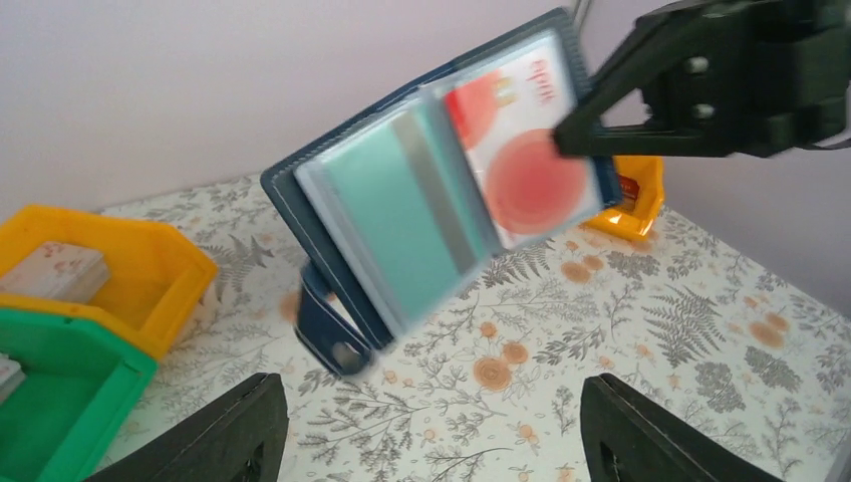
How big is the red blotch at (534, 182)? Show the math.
Actual size ≈ 4.2 cm
Endpoints: (500, 220), (559, 156)
Apparent size = √((559 - 500)² + (220 - 156)²) = 87 px
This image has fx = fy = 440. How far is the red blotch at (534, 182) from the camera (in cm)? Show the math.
Distance from the camera = focal length × actual size / apparent size = 440 × 4.2 / 87 = 21.2 cm
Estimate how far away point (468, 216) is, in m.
0.209
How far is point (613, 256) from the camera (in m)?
0.632
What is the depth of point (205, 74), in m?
0.523
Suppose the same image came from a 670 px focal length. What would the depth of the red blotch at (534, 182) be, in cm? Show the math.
Distance from the camera = focal length × actual size / apparent size = 670 × 4.2 / 87 = 32.3 cm
